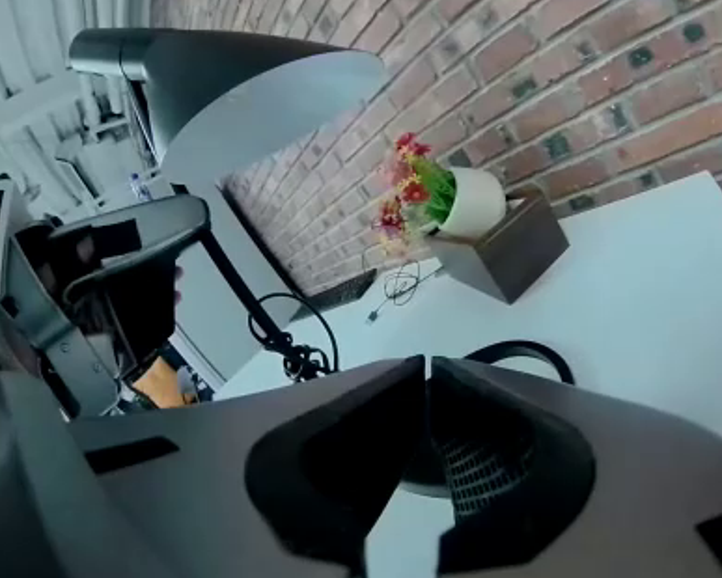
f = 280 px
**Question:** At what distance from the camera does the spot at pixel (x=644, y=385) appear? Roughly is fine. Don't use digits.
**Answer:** One hundred thirty-four millimetres.

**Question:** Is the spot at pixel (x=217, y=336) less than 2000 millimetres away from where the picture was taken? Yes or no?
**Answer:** Yes.

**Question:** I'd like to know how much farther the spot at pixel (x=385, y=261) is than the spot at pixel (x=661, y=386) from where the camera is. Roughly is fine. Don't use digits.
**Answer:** Seven hundred eleven millimetres.

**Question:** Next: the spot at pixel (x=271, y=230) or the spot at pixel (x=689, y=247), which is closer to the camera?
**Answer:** The spot at pixel (x=689, y=247).

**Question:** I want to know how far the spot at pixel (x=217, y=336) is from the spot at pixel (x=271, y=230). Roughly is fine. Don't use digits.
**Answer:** Five hundred seven millimetres.

